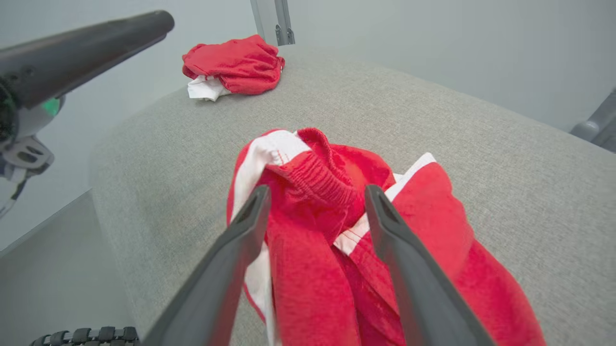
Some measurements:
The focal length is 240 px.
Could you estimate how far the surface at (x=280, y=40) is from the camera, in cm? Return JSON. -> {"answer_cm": 102.2}
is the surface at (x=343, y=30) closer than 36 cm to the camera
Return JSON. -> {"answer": false}
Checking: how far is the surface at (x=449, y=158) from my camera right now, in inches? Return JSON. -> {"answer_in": 10.1}
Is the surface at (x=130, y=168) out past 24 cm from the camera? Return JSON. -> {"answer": true}
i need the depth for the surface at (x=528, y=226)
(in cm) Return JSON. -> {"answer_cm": 19.8}
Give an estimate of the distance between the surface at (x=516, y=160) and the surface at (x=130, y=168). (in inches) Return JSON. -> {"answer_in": 19.0}
